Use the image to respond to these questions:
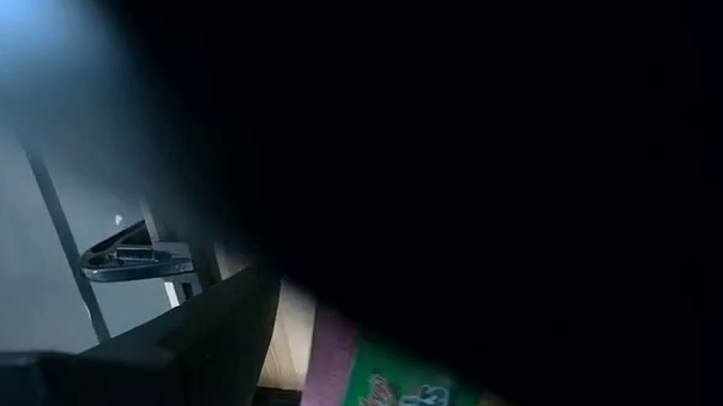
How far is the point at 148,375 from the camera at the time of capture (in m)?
0.048

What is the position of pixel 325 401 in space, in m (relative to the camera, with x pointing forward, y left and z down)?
(0.087, 0.008, 0.045)

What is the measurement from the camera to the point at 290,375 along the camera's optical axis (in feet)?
0.859

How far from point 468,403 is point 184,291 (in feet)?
0.660

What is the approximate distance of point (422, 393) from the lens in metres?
0.080

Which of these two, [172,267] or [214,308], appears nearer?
[214,308]

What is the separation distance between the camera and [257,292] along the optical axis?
85 millimetres

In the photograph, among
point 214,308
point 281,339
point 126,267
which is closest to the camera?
point 214,308

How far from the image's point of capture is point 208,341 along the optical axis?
0.064m

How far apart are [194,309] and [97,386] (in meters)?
0.031

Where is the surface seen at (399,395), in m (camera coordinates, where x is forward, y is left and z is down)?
(0.081, -0.008, 0.041)

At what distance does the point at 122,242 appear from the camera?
9.10 inches

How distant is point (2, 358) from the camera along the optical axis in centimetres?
3.4

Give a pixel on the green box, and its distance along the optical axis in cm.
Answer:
[385,392], 8.2 cm

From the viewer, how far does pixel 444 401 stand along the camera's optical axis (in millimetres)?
79

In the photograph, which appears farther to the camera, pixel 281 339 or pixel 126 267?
pixel 281 339

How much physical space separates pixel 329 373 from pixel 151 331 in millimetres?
39
